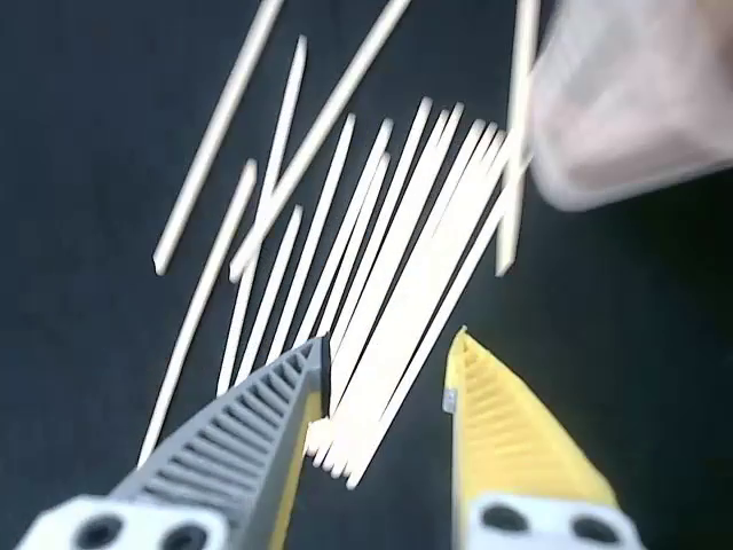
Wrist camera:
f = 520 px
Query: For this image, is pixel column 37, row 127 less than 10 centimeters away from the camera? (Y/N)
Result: N
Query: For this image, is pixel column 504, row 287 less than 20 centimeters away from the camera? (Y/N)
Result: N
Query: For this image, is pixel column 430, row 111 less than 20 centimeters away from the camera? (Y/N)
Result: N
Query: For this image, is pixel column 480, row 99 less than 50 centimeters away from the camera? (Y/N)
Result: Y
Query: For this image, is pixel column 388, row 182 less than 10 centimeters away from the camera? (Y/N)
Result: N
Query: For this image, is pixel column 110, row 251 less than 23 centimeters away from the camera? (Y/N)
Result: N
